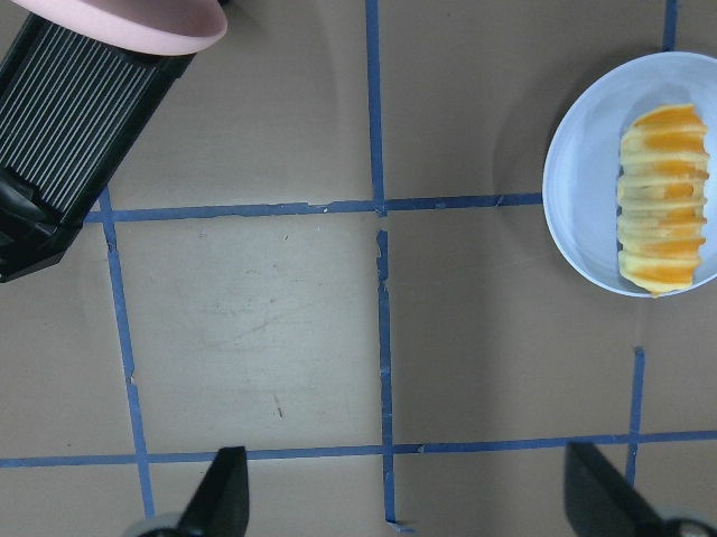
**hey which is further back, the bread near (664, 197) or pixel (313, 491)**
pixel (313, 491)

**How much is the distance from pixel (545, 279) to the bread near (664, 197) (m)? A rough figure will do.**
0.12

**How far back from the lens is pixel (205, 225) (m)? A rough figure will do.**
0.45

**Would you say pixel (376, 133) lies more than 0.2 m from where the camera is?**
yes

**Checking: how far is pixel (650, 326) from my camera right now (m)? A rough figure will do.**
0.48

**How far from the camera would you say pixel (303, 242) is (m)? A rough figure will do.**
0.46

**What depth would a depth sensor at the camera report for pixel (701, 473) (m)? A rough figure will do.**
0.51

